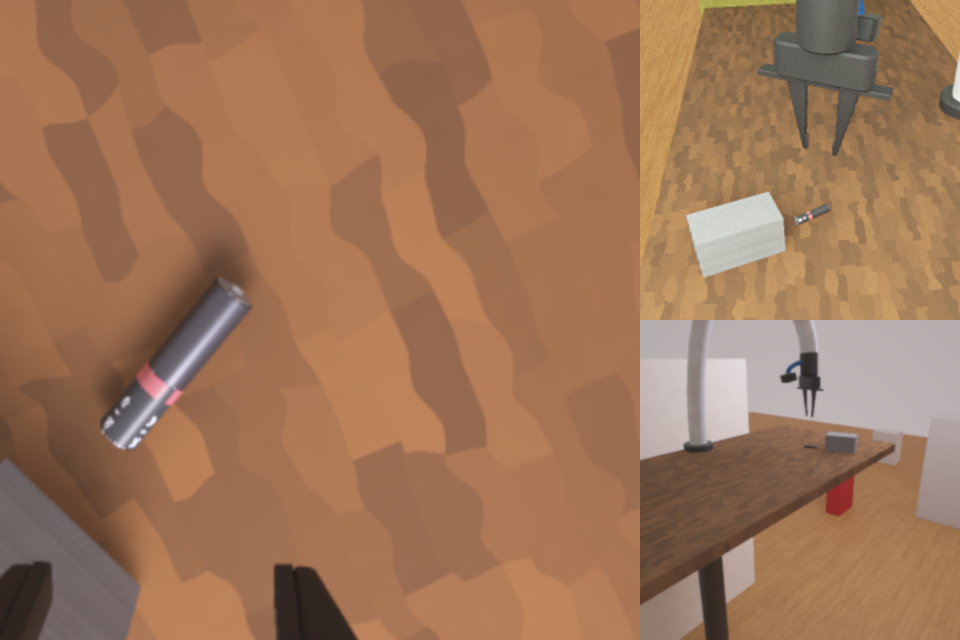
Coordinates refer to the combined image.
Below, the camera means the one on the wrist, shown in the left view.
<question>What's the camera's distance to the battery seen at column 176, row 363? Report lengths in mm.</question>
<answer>200 mm</answer>
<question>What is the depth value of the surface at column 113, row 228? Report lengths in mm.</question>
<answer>202 mm</answer>
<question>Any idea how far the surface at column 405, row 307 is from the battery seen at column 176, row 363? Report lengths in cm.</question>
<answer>5 cm</answer>
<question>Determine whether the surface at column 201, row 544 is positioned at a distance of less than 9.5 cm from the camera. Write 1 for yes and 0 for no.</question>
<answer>0</answer>
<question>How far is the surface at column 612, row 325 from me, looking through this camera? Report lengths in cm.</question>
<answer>21 cm</answer>
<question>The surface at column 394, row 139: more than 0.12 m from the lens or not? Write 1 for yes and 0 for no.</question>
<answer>1</answer>
